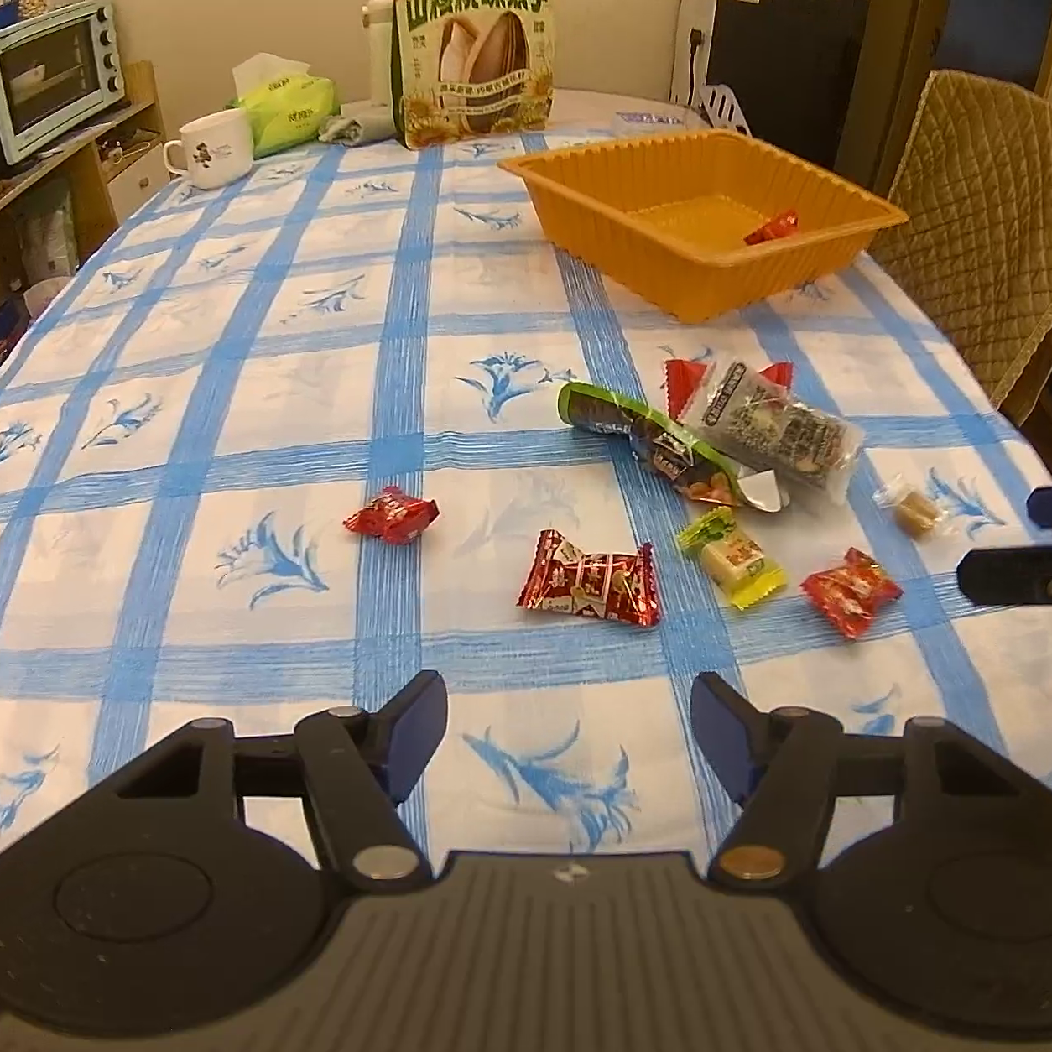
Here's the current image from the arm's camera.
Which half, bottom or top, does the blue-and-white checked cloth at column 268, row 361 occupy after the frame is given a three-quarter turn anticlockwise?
top
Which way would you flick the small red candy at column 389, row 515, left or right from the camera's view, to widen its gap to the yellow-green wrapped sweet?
left
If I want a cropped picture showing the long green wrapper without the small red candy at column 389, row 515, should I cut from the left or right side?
left
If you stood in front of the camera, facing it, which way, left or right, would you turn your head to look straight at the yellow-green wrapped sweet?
left
